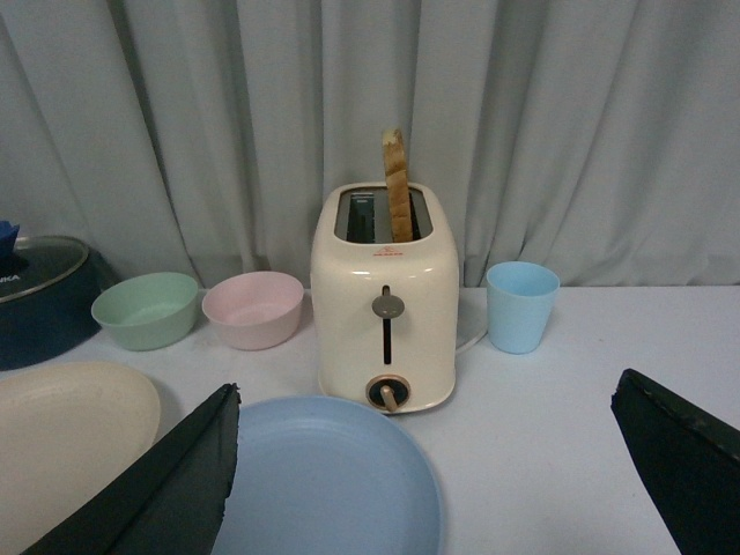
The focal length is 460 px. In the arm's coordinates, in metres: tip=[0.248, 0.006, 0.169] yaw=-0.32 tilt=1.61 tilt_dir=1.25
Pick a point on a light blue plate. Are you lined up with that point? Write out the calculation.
Light blue plate: pixel (332, 479)
Going straight down, the gripper lands: below the image
Error right in the image ≈ -0.048 m
Error up in the image ≈ 0.180 m
Image right, in the arm's axes = (cos(yaw), sin(yaw)) = (cos(-0.32), sin(-0.32)) = (0.949, -0.315)
Image up, in the arm's axes = (-sin(yaw), cos(yaw)) = (0.315, 0.949)
Move = error right * image right + error up * image up = -0.048 * (0.949, -0.315) + 0.180 * (0.315, 0.949) = (0.011, 0.186) m
Target = tip + move = (0.248, 0.006) + (0.011, 0.186) = (0.259, 0.192) m
Distance to move = sqrt(0.011^2 + 0.186^2) = 0.186 m
Lined up (within 0.02 m)? 0.186 >= 0.02, so no
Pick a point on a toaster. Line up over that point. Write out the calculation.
Toaster: pixel (384, 295)
Going straight down, the gripper lands: below the image
Error right in the image ≈ -0.002 m
Error up in the image ≈ 0.233 m
Image right, in the arm's axes = (cos(yaw), sin(yaw)) = (cos(-0.32), sin(-0.32)) = (0.949, -0.315)
Image up, in the arm's axes = (-sin(yaw), cos(yaw)) = (0.315, 0.949)
Move = error right * image right + error up * image up = -0.002 * (0.949, -0.315) + 0.233 * (0.315, 0.949) = (0.071, 0.222) m
Target = tip + move = (0.248, 0.006) + (0.071, 0.222) = (0.319, 0.228) m
Distance to move = sqrt(0.071^2 + 0.222^2) = 0.233 m
Already lined up (within 0.02 m)? 0.233 >= 0.02, so no
